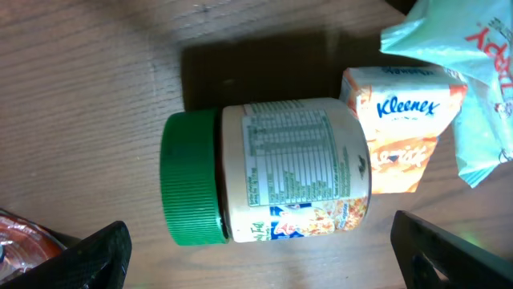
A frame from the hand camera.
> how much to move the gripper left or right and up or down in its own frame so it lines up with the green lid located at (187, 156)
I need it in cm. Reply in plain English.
The in-plane displacement from the gripper axis to the green lid located at (187, 156) amounts to 2.6 cm left and 2.3 cm up.
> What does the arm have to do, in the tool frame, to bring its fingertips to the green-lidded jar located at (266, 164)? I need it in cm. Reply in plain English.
Using the gripper's own axes, the move from the fingertips to the green-lidded jar located at (266, 164) is 0.5 cm right, 2.2 cm up and 1.6 cm forward.
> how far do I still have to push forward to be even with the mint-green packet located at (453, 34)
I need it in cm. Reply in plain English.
Measured along the approach axis, the fingertips are short of the mint-green packet located at (453, 34) by 2.9 cm.
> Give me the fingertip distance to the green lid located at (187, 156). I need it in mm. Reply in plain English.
The distance separating the green lid located at (187, 156) from the fingertips is 40 mm.
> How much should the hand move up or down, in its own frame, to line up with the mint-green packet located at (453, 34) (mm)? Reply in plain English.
For the arm to point straight at the mint-green packet located at (453, 34), its up/down shift in the gripper's own frame is 68 mm up.
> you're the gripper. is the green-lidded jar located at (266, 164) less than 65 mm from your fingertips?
yep
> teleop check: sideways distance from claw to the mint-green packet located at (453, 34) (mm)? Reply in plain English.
The left/right displacement of the mint-green packet located at (453, 34) relative to the tool tip is 71 mm right.
